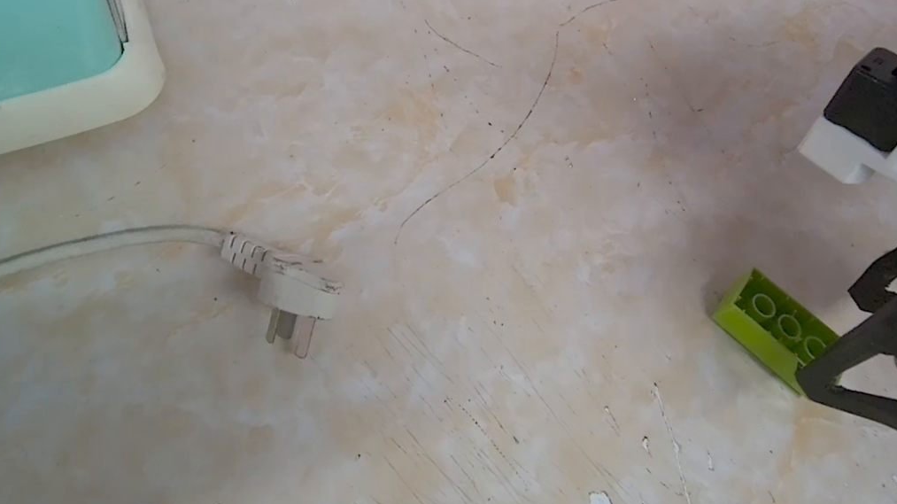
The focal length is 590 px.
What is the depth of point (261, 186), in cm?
33.3
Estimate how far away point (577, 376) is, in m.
0.311
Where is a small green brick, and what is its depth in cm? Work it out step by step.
Pixel: (785, 337)
Edge pixels: (755, 357), (799, 304)
Apparent size = √((799 - 755)² + (357 - 304)²) = 69 px
True size ≈ 3.8 cm
Depth = focal length · true size / apparent size = 590 · 3.8 / 69 = 32.5 cm
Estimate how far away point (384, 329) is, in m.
0.305
